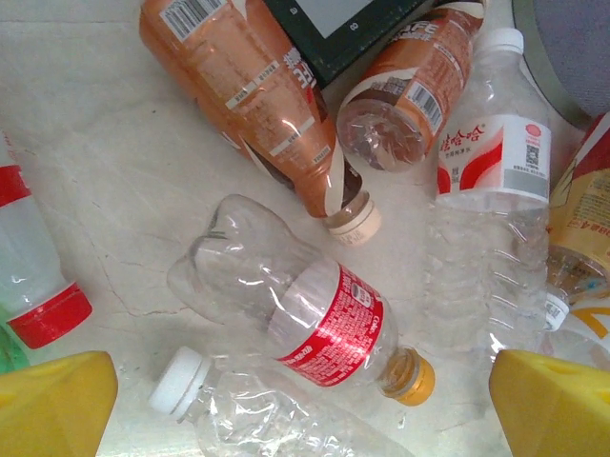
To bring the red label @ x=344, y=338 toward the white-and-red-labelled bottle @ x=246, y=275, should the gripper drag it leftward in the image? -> yes
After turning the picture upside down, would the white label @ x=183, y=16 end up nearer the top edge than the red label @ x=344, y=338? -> no
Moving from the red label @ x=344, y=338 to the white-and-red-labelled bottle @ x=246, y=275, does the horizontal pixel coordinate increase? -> no
